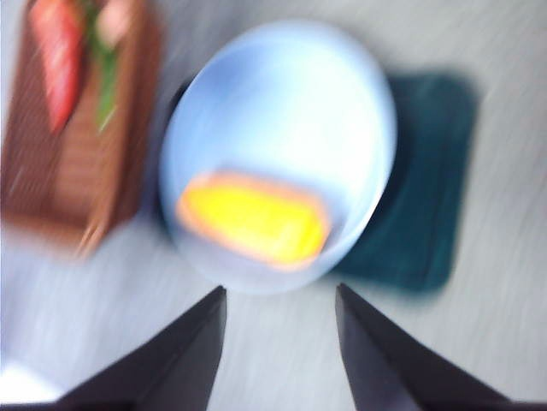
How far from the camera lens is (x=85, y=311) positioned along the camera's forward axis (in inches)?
16.72

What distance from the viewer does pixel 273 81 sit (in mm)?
326

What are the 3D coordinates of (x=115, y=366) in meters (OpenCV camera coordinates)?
(-0.032, 0.032, 0.076)

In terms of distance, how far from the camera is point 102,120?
16.37 inches

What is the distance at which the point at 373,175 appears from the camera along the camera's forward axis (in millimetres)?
262

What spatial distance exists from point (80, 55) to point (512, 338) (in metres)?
0.461

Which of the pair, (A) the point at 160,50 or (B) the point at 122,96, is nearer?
(B) the point at 122,96

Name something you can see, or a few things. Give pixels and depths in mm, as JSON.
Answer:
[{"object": "plate", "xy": [291, 103], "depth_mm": 315}, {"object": "corn", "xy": [254, 218], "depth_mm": 274}]

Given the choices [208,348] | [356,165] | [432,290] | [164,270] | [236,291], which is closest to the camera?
[208,348]

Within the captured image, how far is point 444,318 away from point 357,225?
8.0cm

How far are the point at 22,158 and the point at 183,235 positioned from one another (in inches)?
8.72

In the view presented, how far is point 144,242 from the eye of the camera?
15.50 inches

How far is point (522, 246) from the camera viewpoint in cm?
23.2

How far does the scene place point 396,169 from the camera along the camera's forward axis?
272 millimetres

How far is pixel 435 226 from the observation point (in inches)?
10.04

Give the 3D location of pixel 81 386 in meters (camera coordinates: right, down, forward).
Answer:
(-0.036, 0.033, 0.070)

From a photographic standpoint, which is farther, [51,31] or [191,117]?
[51,31]

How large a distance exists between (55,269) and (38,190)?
0.095 meters
